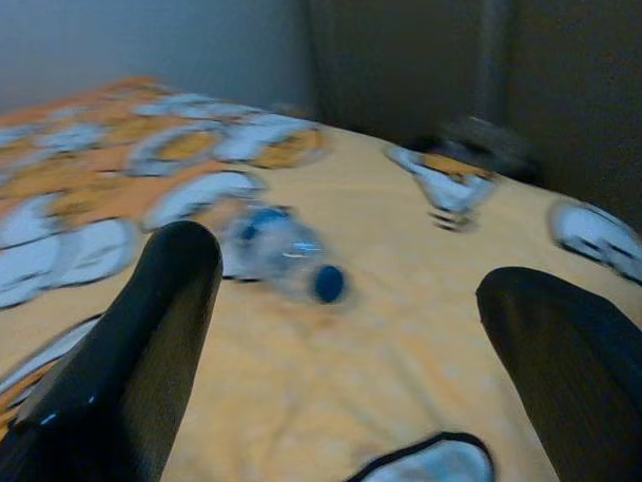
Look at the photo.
Point to the bottle, then give the depth in mm. Answer: (278, 255), 370 millimeters
